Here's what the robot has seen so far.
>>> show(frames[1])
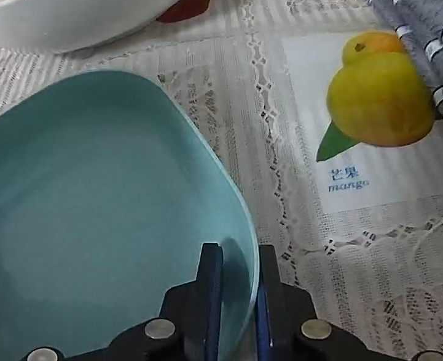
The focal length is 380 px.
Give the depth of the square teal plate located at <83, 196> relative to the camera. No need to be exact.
It's 157 millimeters away.
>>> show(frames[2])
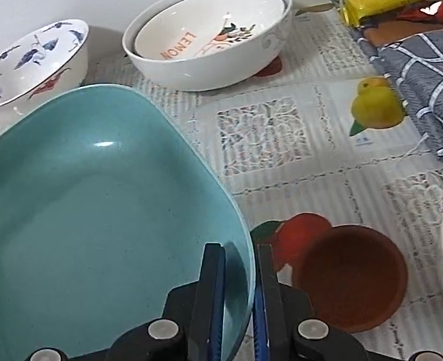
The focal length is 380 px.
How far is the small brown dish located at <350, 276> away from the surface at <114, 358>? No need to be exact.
Best guess: 192 millimeters.
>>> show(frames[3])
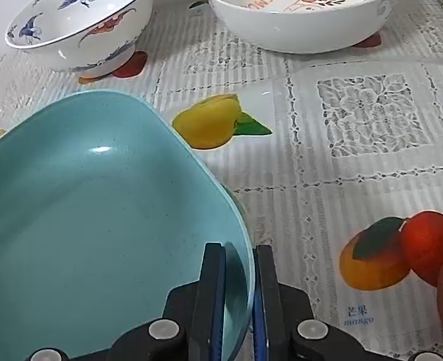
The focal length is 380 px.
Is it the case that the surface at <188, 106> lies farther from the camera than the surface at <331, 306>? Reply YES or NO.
YES
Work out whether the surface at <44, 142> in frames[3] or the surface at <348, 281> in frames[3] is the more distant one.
I'd go with the surface at <348, 281> in frames[3].
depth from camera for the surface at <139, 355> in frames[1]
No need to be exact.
Roughly 69 millimeters.
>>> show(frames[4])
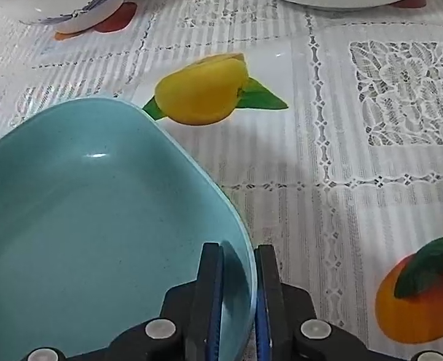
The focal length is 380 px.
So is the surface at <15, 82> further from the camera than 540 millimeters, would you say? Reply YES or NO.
NO
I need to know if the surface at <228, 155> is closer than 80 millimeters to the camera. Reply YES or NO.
NO
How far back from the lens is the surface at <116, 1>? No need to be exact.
The depth is 306 millimeters.
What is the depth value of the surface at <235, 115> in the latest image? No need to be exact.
Depth: 210 millimeters.
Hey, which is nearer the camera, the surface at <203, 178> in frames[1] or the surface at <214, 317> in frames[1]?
The closer one is the surface at <214, 317> in frames[1].
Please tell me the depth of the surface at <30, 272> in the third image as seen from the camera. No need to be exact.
The camera is 152 millimeters from the surface at <30, 272> in the third image.
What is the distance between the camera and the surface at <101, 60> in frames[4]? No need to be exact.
Looks like 267 millimeters.
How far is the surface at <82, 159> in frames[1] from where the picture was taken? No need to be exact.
The depth is 164 millimeters.
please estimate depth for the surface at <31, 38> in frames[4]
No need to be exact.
It's roughly 317 millimeters from the lens.
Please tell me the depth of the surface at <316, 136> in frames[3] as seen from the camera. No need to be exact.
Somewhere near 276 millimeters.
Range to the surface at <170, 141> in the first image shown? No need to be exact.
Looks like 150 millimeters.
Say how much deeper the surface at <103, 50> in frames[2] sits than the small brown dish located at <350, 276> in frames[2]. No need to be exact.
Approximately 298 millimeters.
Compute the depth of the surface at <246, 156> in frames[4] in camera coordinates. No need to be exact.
That's 196 millimeters.
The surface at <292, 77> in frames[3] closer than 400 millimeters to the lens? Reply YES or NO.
YES
